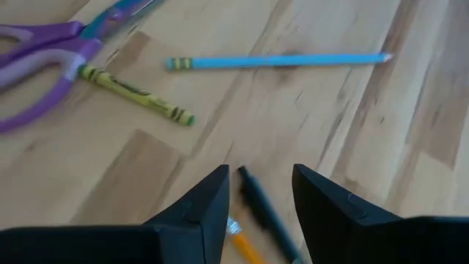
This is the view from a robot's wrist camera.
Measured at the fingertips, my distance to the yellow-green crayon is 0.11 m.
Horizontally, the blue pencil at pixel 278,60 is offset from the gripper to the right.
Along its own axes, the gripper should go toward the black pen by 0.01 m to the right and 0.04 m down.
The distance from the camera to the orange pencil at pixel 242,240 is 0.15 m.
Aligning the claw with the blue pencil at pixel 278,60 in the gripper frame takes 0.02 m to the right and 0.04 m up.
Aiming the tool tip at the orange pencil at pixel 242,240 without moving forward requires 0.01 m to the left and 0.06 m down.
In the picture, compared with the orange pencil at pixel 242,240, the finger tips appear higher.
